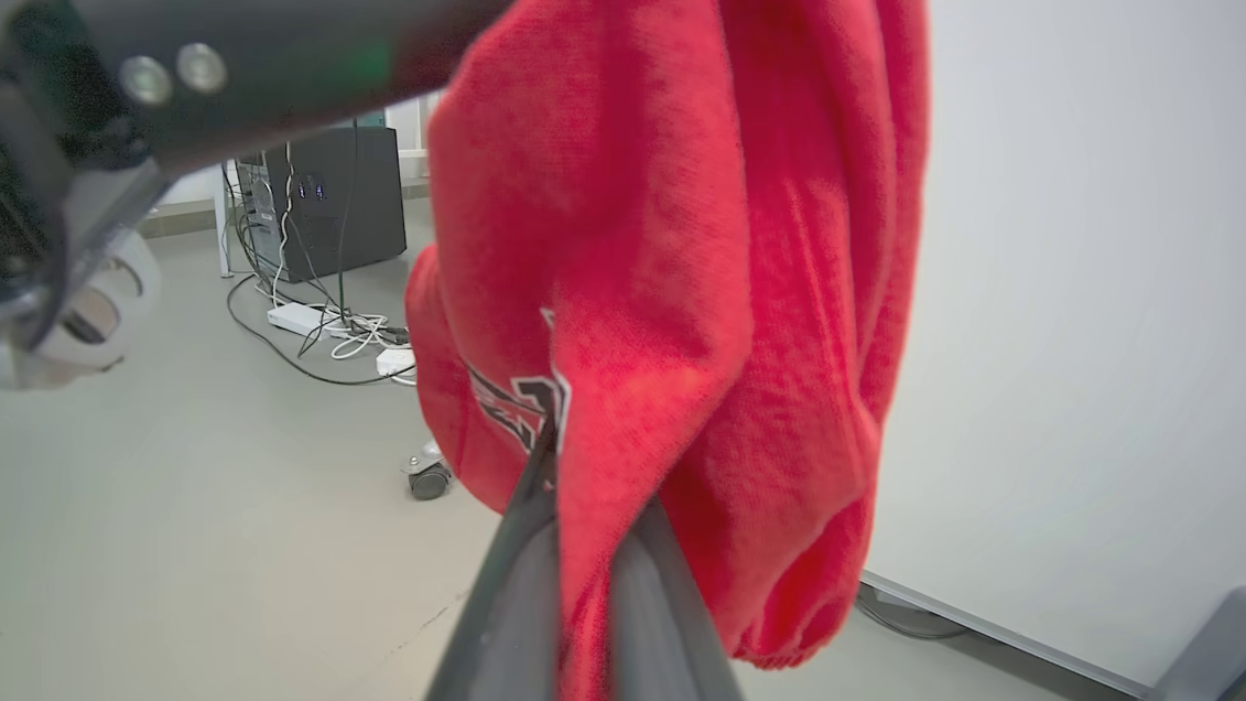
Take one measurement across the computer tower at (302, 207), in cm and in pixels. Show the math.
Actual span ≈ 55.7 cm
Opposite edges: (245, 221), (400, 184)
Span in the image = √((400 − 245)² + (221 − 184)²) = 159 px
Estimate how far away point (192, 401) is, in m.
1.102
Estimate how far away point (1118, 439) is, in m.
0.484
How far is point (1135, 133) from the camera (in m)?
0.402
